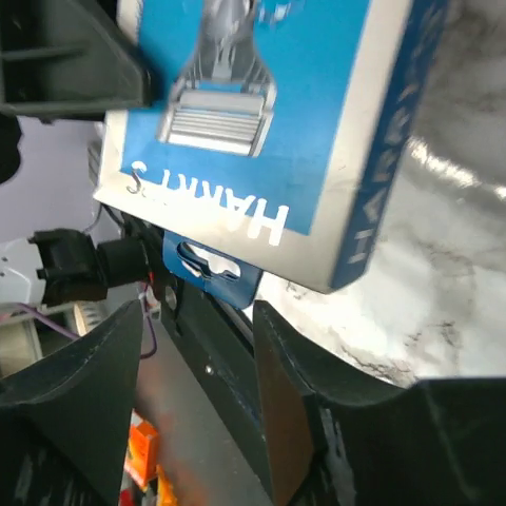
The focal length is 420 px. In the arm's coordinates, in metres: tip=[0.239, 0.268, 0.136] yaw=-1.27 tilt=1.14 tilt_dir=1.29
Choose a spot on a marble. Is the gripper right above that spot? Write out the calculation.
Marble: pixel (448, 303)
Going straight down, the gripper lands at: (240, 298)
Error right in the picture ≈ 0.018 m
Error up in the picture ≈ -0.022 m
Picture right, in the arm's axes = (cos(yaw), sin(yaw)) = (cos(-1.27), sin(-1.27)) = (0.296, -0.955)
Picture up, in the arm's axes = (-sin(yaw), cos(yaw)) = (0.955, 0.296)
Move = error right × picture right + error up × picture up = 0.018 × (0.296, -0.955) + (-0.022) × (0.955, 0.296) = (-0.016, -0.024) m
Target = tip + move = (0.239, 0.268) + (-0.016, -0.024) = (0.223, 0.244) m
Length of the move = √((-0.016)² + (-0.024)²) = 0.029 m
Lined up (within 0.02 m)? 0.029 ≥ 0.02, so no
